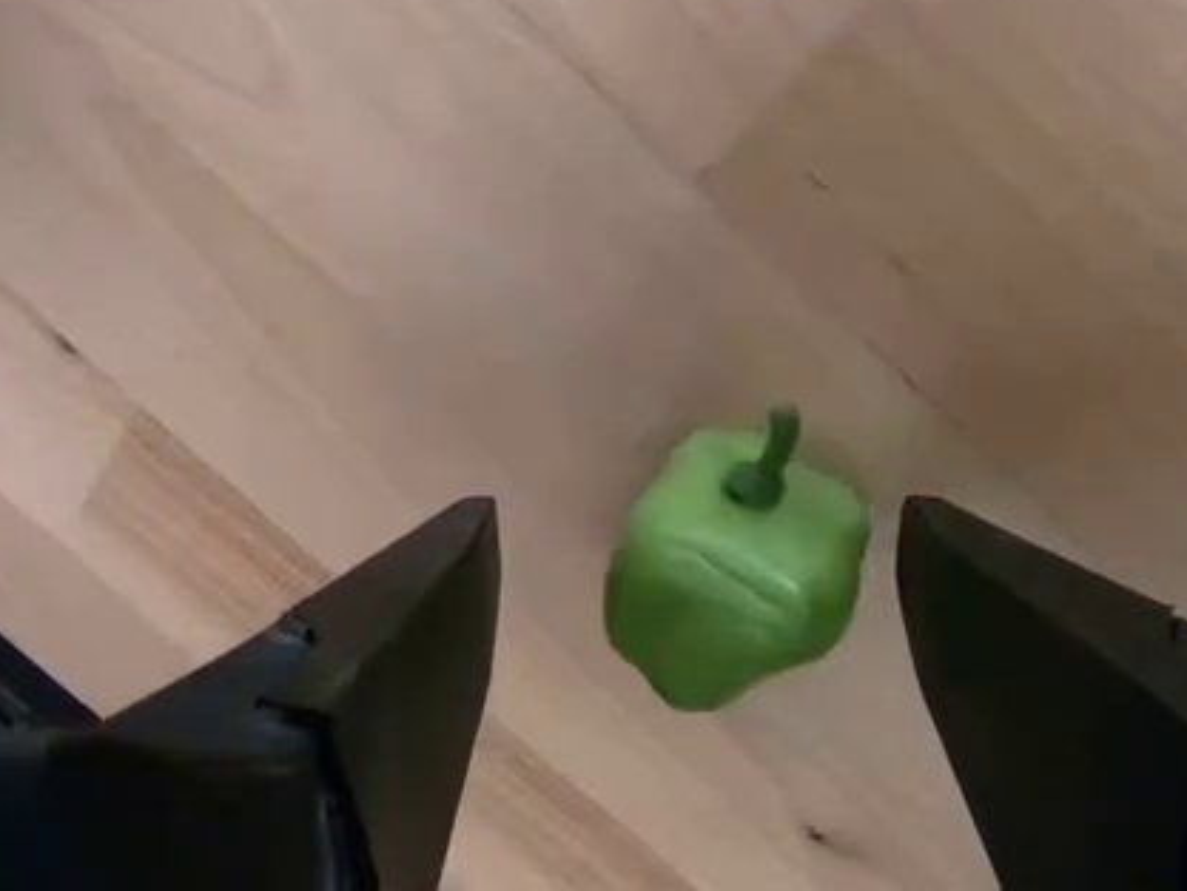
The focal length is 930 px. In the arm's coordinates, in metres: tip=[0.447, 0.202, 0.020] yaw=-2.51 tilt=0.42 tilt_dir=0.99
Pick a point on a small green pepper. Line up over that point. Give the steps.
Small green pepper: at (741, 567)
Going straight down, the gripper lands at: (717, 536)
Offset right in the image ≈ 0.005 m
Offset up in the image ≈ 0.003 m
Image right, in the arm's axes = (cos(yaw), sin(yaw)) = (cos(-2.51), sin(-2.51)) = (-0.807, -0.590)
Image up, in the arm's axes = (-sin(yaw), cos(yaw)) = (0.590, -0.807)
Move = offset right × image right + offset up × image up = 0.005 × (-0.807, -0.590) + 0.003 × (0.590, -0.807) = (-0.002, -0.005) m
New position = tip + move = (0.447, 0.202) + (-0.002, -0.005) = (0.445, 0.197) m
Length of the move = √((-0.002)² + (-0.005)²) = 0.005 m
Lined up already (within 0.02 m)? 0.005 < 0.02, so yes
